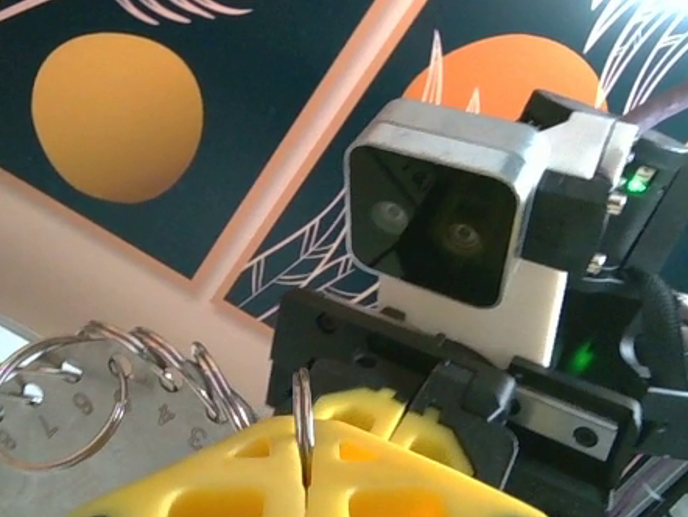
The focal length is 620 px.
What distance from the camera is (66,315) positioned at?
69.0cm

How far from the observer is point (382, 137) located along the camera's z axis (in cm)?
14.0

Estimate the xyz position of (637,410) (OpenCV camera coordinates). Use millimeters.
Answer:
(76, 39, 168)

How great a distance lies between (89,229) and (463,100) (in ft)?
1.378

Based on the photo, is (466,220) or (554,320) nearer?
(466,220)

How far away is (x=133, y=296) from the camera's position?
686 mm

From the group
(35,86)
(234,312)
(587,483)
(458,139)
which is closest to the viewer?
(458,139)

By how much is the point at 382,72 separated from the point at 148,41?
9.21 inches

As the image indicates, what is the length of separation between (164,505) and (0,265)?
699 mm

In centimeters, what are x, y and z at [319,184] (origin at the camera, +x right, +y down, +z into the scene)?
(-2.6, -7.9, 65.3)

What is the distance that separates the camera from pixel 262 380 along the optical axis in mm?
733

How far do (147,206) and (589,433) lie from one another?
1.853 ft

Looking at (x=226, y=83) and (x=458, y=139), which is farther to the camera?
(x=226, y=83)

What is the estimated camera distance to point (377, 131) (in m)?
0.142

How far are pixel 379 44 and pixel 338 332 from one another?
480mm

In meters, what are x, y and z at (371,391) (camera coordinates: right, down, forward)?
(0.006, 0.033, 0.156)

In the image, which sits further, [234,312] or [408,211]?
[234,312]

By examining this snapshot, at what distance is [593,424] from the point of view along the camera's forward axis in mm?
167

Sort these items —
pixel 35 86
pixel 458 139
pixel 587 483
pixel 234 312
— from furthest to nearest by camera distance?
1. pixel 234 312
2. pixel 35 86
3. pixel 587 483
4. pixel 458 139

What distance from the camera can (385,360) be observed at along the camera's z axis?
17.1cm

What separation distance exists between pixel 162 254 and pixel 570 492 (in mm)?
570

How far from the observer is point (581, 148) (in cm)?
15.2

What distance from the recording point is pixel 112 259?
66.8 centimetres
